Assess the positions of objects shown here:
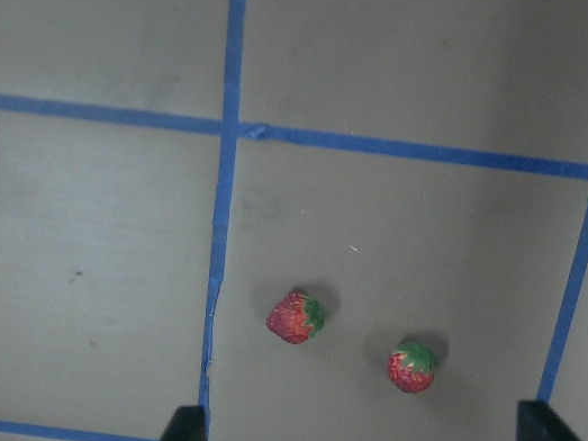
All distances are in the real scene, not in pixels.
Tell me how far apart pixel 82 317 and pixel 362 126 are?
23.0cm

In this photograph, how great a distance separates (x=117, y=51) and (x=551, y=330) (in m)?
0.333

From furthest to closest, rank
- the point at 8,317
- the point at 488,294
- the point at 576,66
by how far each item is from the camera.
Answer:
the point at 8,317 > the point at 488,294 > the point at 576,66

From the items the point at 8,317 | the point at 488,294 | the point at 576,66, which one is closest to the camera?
the point at 576,66

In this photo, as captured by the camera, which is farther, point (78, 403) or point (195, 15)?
point (78, 403)

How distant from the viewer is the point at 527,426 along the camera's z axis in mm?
135

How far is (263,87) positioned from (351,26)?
63 millimetres

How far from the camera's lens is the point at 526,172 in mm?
322

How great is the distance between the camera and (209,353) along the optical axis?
1.201 feet

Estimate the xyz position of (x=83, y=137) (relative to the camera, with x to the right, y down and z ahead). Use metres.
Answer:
(-0.132, -0.052, 0.336)

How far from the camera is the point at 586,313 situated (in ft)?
1.117

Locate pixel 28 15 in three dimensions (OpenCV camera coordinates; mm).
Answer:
(-159, -123, 321)

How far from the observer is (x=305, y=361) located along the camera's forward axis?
0.363 m

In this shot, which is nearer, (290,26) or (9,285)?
(290,26)

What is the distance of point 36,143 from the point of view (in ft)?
1.112

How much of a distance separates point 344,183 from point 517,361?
0.567 ft

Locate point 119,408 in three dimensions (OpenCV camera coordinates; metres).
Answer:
(-0.126, 0.136, 0.381)

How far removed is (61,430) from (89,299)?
0.354 ft

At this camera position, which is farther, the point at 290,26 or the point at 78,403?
the point at 78,403

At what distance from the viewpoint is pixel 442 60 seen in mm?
310

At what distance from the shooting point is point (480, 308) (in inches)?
13.59

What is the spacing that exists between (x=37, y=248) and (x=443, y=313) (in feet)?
0.904

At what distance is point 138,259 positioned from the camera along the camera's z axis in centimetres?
35.3
